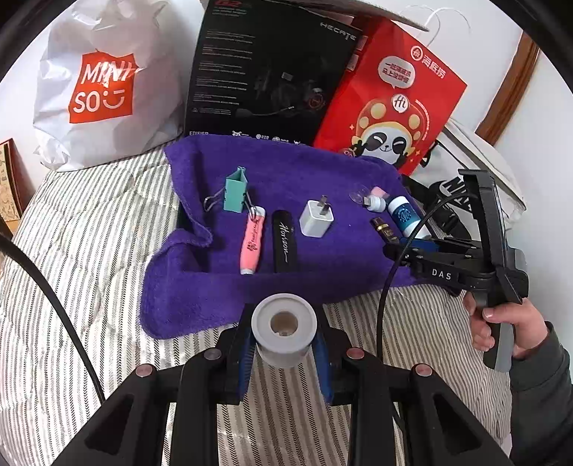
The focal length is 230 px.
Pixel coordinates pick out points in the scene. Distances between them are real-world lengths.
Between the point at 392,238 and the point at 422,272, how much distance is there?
9.6 cm

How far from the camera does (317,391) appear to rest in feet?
0.484

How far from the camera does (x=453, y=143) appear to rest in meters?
0.354

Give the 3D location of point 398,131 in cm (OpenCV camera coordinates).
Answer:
(19.5, -18.0, 33.8)

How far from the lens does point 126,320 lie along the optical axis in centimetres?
13.8

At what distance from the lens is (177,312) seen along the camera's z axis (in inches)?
5.67

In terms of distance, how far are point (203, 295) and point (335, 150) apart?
1.014 ft

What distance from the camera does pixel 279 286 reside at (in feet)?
0.538

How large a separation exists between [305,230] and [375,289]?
3.88 inches

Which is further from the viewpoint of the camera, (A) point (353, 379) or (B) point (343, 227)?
(B) point (343, 227)

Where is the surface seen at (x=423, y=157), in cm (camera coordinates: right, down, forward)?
(28.4, -16.2, 39.9)

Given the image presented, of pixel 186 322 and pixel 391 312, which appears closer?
pixel 186 322

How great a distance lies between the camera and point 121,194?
0.213m

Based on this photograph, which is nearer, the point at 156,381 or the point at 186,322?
the point at 156,381

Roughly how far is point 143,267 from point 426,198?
491 mm

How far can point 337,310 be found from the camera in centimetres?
20.3

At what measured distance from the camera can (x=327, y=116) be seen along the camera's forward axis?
0.323 m
